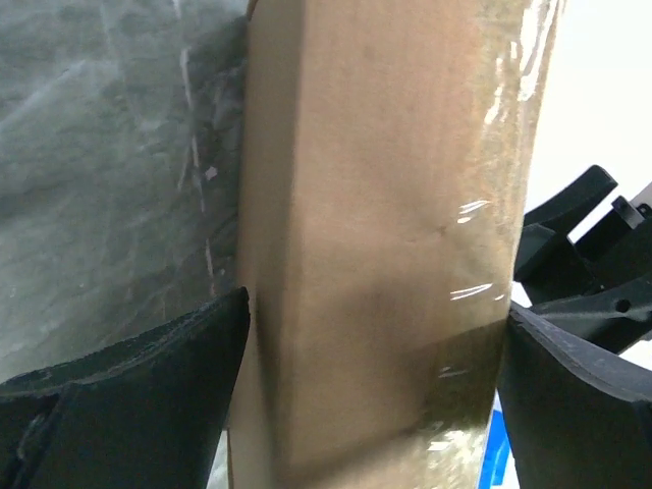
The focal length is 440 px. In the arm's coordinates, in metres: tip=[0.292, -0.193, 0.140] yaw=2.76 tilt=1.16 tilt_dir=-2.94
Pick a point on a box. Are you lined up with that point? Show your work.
Box: pixel (381, 183)
Spot straight below the gripper: (127, 236)
Gap right in the image ~ -0.028 m, after correcting for the viewing angle (in raw pixels, the point is right of the landing spot)
Gap up in the image ~ 0.047 m
Image right, in the arm's axes = (cos(yaw), sin(yaw)) = (cos(2.76), sin(2.76)) = (-0.928, 0.372)
Image up, in the arm's axes = (-sin(yaw), cos(yaw)) = (-0.372, -0.928)
Move = gap right * image right + gap up * image up = -0.028 * (-0.928, 0.372) + 0.047 * (-0.372, -0.928) = (0.009, -0.054) m
New position = tip + move = (0.292, -0.193) + (0.009, -0.054) = (0.301, -0.247) m
Length of the move = sqrt(0.009**2 + (-0.054)**2) = 0.055 m
Lined up (within 0.02 m)? 0.055 >= 0.02, so no
